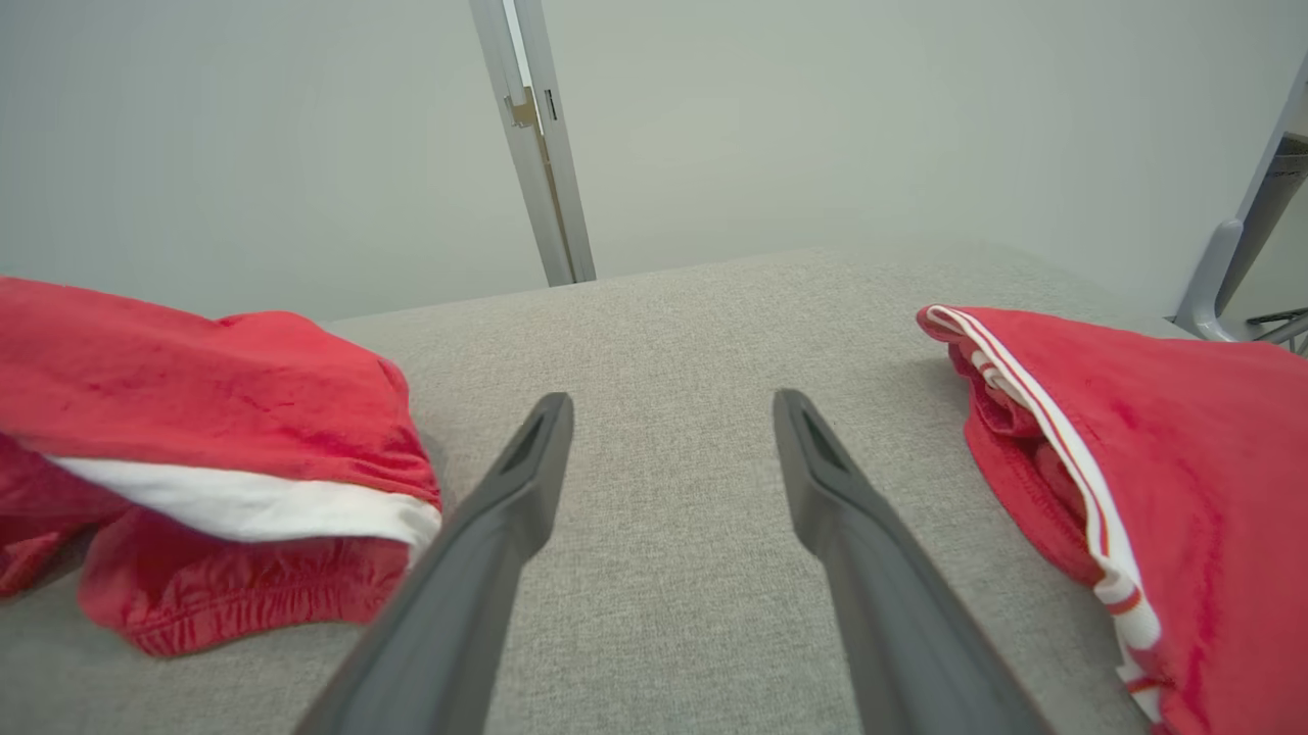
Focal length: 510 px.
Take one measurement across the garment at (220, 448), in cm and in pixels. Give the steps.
Actual span ~ 13.0 cm
Endpoints: (220, 320), (220, 641)
Apparent span = 641 - 320 = 321 px
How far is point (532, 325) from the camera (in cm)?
38.2
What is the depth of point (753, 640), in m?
0.175
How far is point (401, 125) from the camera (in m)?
0.632
